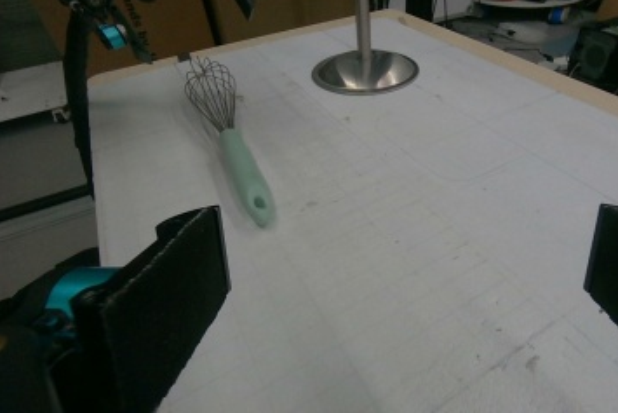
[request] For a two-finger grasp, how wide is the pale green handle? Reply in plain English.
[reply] The pale green handle is roughly 2.3 centimetres across.
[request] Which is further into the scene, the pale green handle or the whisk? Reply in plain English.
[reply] In this photo, of the pale green handle and the whisk, the more distant one is the whisk.
